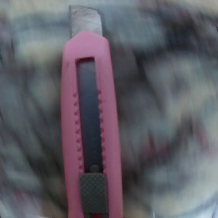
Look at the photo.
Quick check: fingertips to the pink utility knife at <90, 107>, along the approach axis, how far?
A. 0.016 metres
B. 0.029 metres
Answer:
A
